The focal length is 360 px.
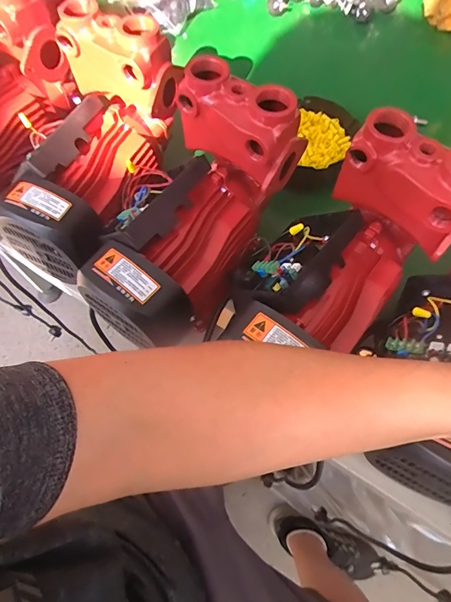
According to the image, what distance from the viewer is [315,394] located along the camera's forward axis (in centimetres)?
21.6

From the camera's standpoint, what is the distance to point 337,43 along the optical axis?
0.753m

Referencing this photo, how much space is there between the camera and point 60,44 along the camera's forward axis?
1.269 ft

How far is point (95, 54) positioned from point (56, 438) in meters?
0.391

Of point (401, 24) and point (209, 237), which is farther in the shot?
point (401, 24)

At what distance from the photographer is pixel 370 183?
1.064 feet

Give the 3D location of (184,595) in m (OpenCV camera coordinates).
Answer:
(-0.046, 0.332, 0.402)

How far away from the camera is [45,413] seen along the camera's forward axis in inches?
7.47

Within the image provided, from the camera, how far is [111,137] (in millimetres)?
432

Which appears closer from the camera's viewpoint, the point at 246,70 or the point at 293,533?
the point at 246,70

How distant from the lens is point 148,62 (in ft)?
1.210

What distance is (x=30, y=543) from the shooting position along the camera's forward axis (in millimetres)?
225

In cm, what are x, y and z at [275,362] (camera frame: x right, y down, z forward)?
(3.0, 3.8, 22.1)

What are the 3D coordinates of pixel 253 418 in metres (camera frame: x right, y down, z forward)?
(0.016, 0.068, 0.208)

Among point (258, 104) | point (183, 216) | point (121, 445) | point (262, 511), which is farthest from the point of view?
point (262, 511)

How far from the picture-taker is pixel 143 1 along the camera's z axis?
66.6 centimetres

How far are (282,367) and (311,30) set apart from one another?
766 mm

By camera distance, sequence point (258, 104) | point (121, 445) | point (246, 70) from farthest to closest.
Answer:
point (246, 70) → point (258, 104) → point (121, 445)

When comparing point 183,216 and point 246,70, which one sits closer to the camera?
point 183,216

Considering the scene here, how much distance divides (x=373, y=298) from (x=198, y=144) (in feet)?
0.809

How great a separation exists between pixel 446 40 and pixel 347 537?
1114mm

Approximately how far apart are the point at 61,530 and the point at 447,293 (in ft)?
1.271

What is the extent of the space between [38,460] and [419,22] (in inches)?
36.93
